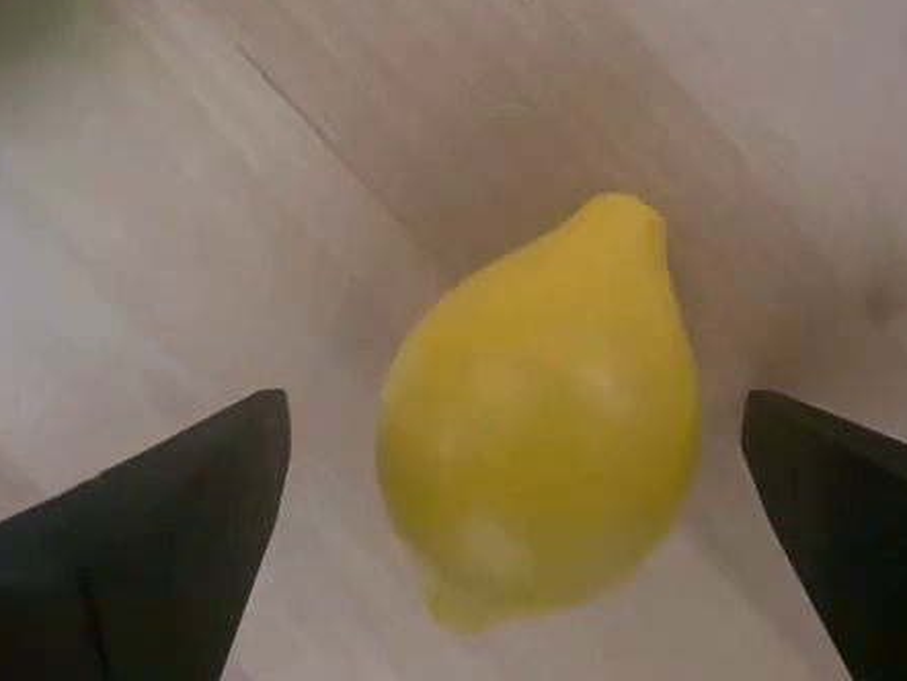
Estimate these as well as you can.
I'm about to grab the yellow lemon at (538,405). How wide is it? Round it.
The span of the yellow lemon at (538,405) from edge to edge is 0.04 metres.
